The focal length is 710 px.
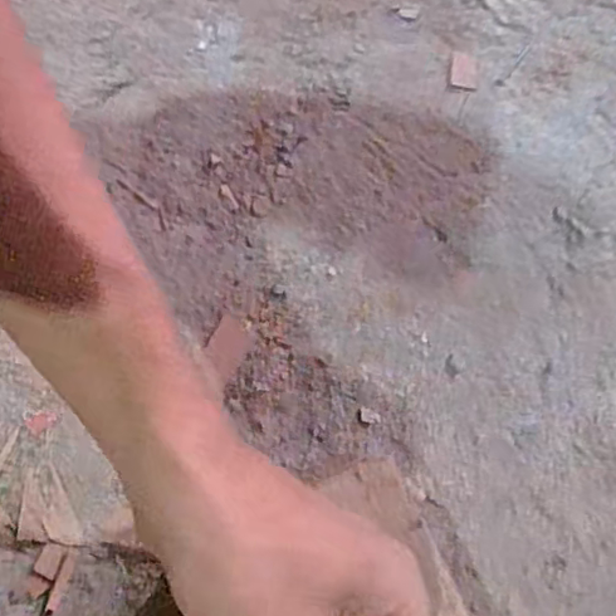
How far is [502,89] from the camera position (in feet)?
1.506

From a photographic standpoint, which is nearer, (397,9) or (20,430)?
(20,430)

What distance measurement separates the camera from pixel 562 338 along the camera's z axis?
0.412 meters

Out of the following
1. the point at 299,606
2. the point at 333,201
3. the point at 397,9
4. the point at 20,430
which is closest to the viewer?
the point at 299,606

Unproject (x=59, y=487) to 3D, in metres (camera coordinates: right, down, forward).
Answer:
(-0.134, 0.096, 0.365)

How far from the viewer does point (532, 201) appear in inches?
17.13

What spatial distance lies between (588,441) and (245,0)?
33.1 cm

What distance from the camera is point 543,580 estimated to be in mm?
372

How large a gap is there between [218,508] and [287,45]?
1.076ft

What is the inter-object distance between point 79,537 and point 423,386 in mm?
203

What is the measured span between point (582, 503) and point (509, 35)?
284mm

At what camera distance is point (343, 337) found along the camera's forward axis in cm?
40.0

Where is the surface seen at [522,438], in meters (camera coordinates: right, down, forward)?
(0.114, 0.071, 0.389)

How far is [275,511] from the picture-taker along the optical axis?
21.7 cm

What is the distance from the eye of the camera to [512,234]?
1.400ft

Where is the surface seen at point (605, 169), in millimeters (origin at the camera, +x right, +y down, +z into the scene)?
(175, -80, 453)

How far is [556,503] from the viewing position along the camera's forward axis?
38.1cm

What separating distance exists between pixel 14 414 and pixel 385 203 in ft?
0.788

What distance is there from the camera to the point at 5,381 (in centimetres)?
37.9

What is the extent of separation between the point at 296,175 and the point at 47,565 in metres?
0.259

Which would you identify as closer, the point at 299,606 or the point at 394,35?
the point at 299,606

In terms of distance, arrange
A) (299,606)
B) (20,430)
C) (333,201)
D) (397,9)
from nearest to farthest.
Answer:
(299,606), (20,430), (333,201), (397,9)
